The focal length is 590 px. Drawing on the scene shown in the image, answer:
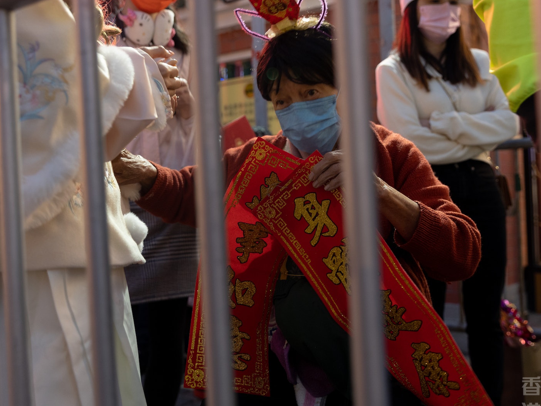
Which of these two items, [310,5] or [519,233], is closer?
[310,5]

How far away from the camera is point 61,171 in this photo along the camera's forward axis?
91 centimetres

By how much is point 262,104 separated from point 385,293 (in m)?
2.17

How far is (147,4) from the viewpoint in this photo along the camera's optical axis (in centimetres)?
211

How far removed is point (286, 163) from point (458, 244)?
1.42 feet

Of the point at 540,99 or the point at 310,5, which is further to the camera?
the point at 310,5

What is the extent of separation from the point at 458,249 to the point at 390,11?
64.3 inches

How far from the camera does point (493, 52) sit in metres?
1.20

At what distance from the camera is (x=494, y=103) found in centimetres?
242

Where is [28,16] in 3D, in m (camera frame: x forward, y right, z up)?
(0.90, -0.38, 0.29)

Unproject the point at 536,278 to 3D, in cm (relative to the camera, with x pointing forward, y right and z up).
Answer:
(409, 181, -51)

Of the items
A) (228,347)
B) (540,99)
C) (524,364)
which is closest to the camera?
(540,99)

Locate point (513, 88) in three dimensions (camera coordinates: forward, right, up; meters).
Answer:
(1.11, 0.45, 0.21)

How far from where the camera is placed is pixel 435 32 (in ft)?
7.72

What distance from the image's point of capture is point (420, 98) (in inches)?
90.9

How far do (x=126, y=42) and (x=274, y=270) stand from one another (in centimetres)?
130

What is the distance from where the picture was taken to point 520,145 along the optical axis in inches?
119

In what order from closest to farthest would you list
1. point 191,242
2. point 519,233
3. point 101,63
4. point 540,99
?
point 540,99, point 101,63, point 191,242, point 519,233

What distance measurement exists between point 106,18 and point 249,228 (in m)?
0.89

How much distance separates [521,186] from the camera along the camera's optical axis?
363 cm

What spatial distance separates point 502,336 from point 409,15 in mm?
1315

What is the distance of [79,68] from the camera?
656mm
